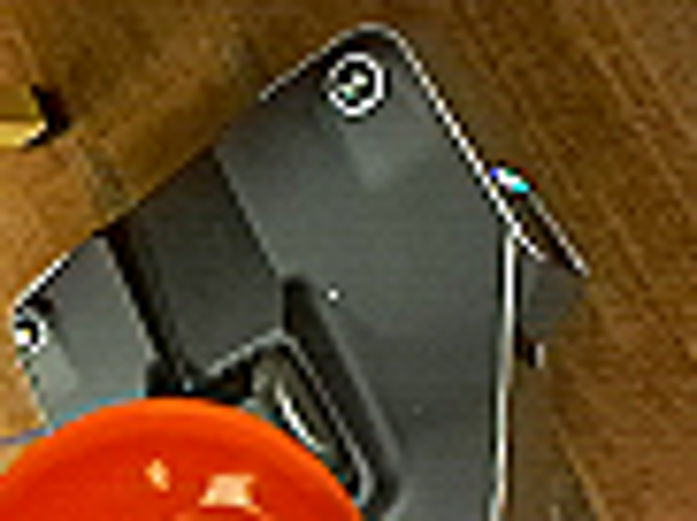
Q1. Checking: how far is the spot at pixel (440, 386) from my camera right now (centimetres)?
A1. 64.9 centimetres.

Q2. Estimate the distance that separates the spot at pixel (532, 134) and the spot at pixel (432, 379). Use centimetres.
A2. 37.5 centimetres.

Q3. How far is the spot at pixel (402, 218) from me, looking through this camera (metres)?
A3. 0.656 metres.

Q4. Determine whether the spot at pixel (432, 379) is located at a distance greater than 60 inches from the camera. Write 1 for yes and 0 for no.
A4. 0

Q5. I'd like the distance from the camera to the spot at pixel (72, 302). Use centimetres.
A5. 84.0 centimetres.

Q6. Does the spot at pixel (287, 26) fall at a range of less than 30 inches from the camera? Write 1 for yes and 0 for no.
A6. 0

